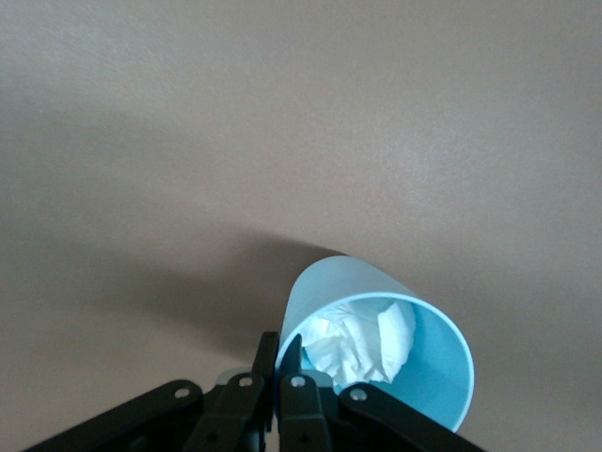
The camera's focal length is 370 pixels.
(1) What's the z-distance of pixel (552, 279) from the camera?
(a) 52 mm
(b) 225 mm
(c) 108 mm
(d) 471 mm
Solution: b
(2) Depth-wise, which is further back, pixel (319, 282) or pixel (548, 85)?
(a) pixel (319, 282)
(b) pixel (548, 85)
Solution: b
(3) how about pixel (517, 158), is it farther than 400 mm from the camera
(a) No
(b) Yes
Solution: a
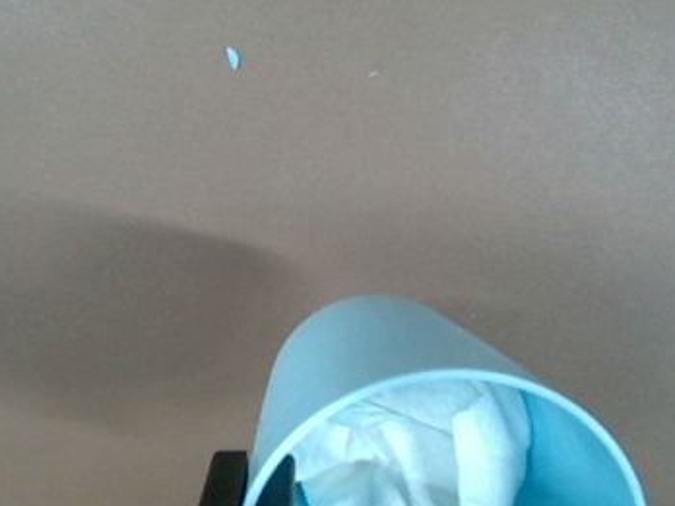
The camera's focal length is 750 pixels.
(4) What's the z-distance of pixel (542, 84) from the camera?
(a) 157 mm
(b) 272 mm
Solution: b
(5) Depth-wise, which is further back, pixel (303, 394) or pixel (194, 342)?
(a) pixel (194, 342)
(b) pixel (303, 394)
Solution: a
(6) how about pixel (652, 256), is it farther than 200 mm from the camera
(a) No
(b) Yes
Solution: b
